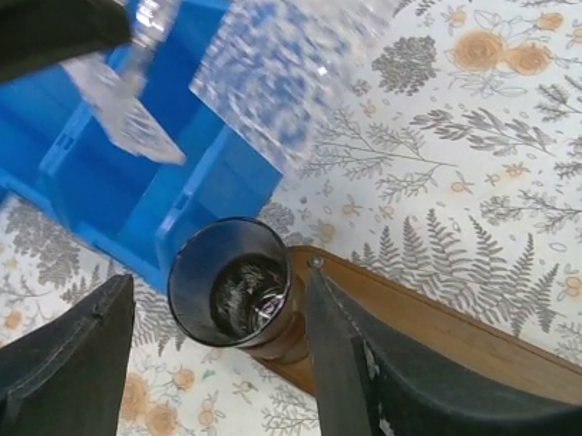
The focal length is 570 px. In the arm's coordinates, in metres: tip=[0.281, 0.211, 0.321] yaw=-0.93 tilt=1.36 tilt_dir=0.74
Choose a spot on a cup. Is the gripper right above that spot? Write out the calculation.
Cup: pixel (234, 290)
Spot straight below the gripper: (412, 415)
Gap right in the picture ~ -0.098 m
Gap up in the picture ~ 0.081 m
Picture right, in the arm's axes = (cos(yaw), sin(yaw)) = (cos(-0.93), sin(-0.93)) = (0.598, -0.802)
Picture up, in the arm's axes = (-sin(yaw), cos(yaw)) = (0.802, 0.598)
Move = gap right * picture right + gap up * picture up = -0.098 * (0.598, -0.802) + 0.081 * (0.802, 0.598) = (0.006, 0.127) m
Target = tip + move = (0.281, 0.211) + (0.006, 0.127) = (0.287, 0.338) m
Length of the move = sqrt(0.006**2 + 0.127**2) = 0.127 m
Lined up (within 0.02 m)? 0.127 >= 0.02, so no
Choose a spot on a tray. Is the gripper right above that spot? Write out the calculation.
Tray: pixel (486, 350)
Spot straight below the gripper: (412, 415)
Gap right in the picture ~ 0.057 m
Gap up in the picture ~ 0.034 m
Picture right, in the arm's axes = (cos(yaw), sin(yaw)) = (cos(-0.93), sin(-0.93)) = (0.598, -0.802)
Picture up, in the arm's axes = (-sin(yaw), cos(yaw)) = (0.802, 0.598)
Move = gap right * picture right + gap up * picture up = 0.057 * (0.598, -0.802) + 0.034 * (0.802, 0.598) = (0.061, -0.025) m
Target = tip + move = (0.281, 0.211) + (0.061, -0.025) = (0.342, 0.186) m
Length of the move = sqrt(0.061**2 + (-0.025)**2) = 0.066 m
Lined up (within 0.02 m)? 0.066 >= 0.02, so no
